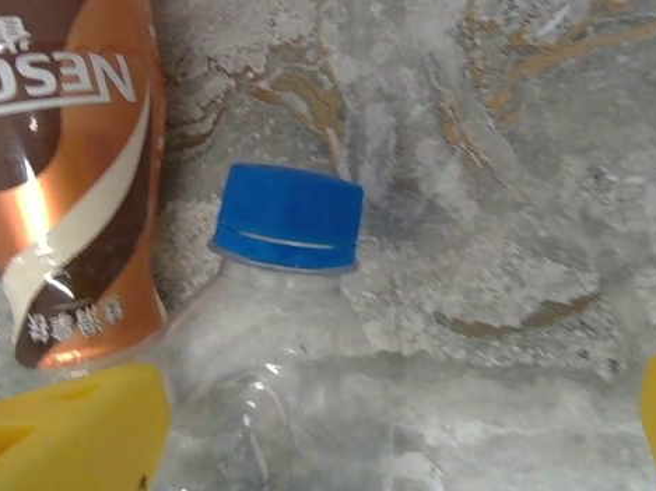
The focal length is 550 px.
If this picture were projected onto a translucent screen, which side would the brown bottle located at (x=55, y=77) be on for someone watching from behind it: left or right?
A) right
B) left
A)
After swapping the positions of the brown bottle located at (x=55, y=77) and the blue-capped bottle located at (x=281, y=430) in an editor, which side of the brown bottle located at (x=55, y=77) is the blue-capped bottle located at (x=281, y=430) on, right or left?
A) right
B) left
B)
